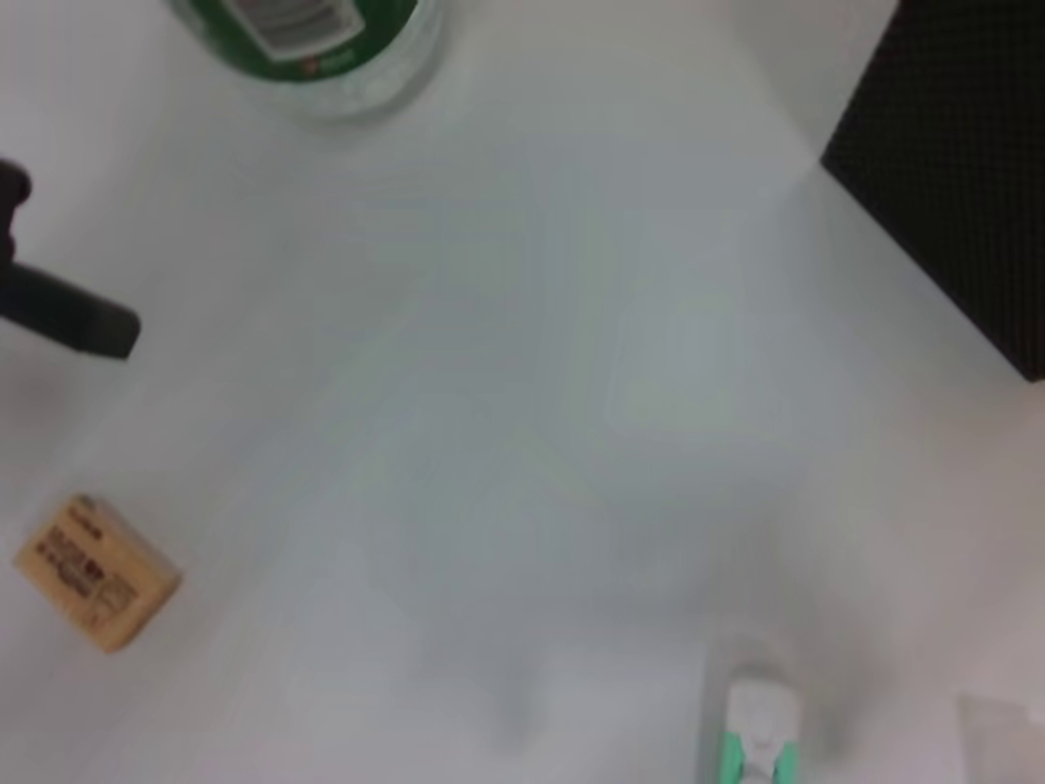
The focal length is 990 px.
<question>Which is closer to the camera if you compare the eraser and the pen holder?</question>
<answer>the pen holder</answer>
<question>what's the real distance the pen holder at (965, 164) to the eraser at (100, 572)
A rough figure will do. Spell it out.</question>
<answer>eight inches</answer>
